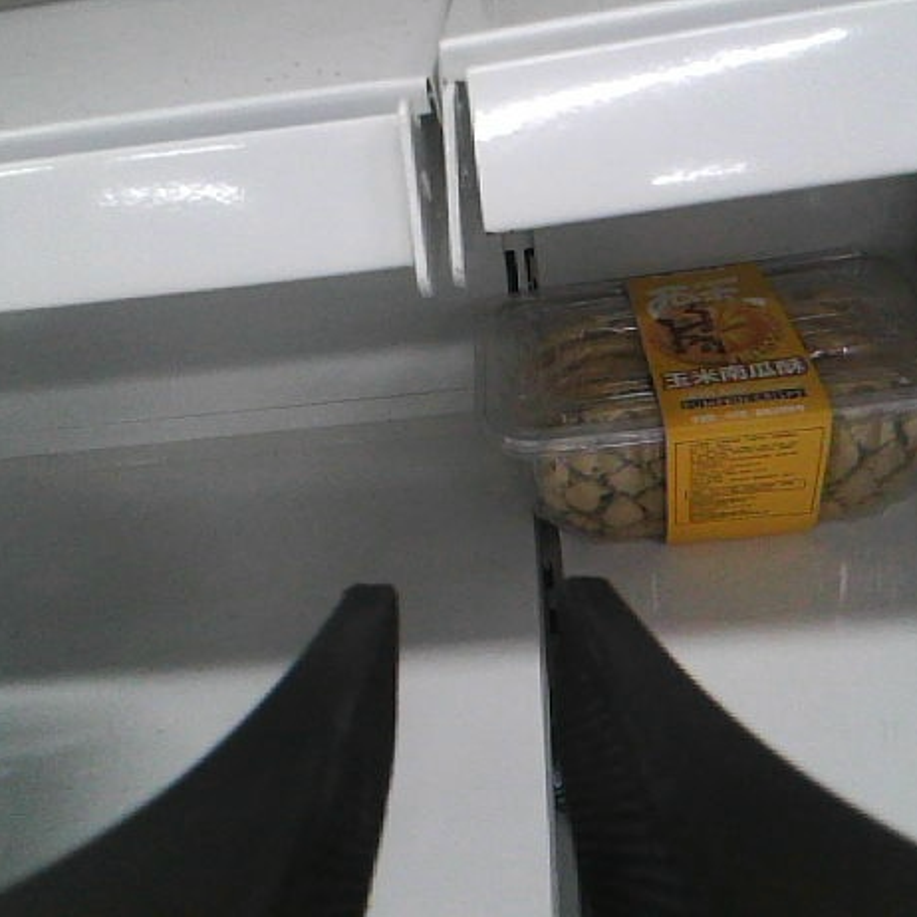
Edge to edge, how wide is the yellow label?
Best guess: 0.074 m.
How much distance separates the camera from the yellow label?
Somewhere near 0.455 m.
